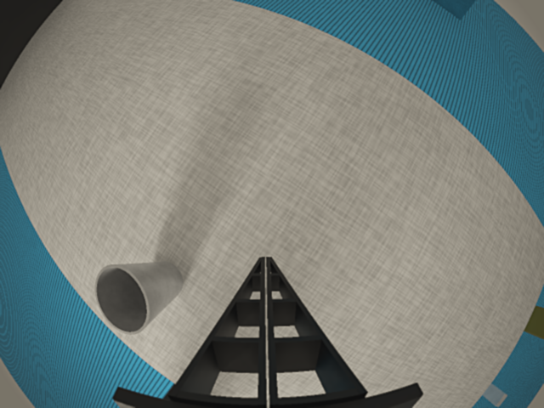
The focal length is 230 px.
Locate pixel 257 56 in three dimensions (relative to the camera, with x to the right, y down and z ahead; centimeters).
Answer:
(-2.3, -23.2, 31.5)

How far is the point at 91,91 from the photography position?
1.096 ft

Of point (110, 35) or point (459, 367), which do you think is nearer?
point (459, 367)

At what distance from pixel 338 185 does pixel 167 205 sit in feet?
0.770

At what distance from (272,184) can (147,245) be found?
199mm

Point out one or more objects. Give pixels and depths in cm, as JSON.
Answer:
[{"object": "cup", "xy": [129, 297], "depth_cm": 23.7}]

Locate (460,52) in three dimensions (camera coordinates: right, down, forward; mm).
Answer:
(1592, -1283, 1200)

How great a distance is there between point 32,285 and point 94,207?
7.506ft

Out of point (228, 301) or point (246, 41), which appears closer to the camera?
point (228, 301)

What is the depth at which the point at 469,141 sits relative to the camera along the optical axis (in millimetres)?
285

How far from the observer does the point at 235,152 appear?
0.303 m

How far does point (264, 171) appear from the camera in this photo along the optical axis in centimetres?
29.9

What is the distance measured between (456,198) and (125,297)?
1.582 ft

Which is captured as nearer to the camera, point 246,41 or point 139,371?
point 246,41

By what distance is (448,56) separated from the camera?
1.202m

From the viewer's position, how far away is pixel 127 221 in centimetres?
30.5

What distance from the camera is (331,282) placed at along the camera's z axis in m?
0.282

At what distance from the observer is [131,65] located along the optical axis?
331 millimetres
